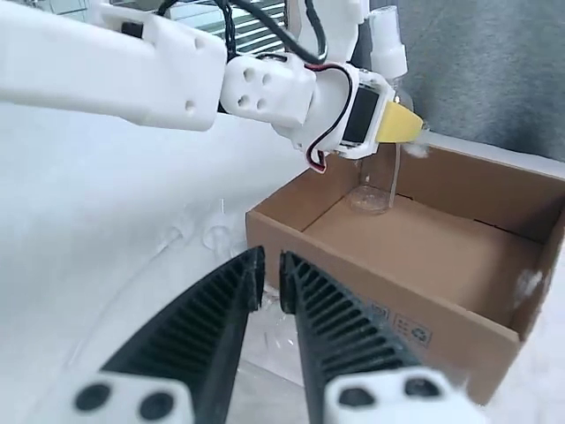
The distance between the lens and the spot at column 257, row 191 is 0.422 metres.
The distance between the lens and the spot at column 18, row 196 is 0.392 metres.
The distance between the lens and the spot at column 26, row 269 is 0.315 metres.
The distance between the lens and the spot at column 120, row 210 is 0.385 metres.
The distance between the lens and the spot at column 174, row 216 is 0.381 metres.
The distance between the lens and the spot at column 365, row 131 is 0.225 metres.
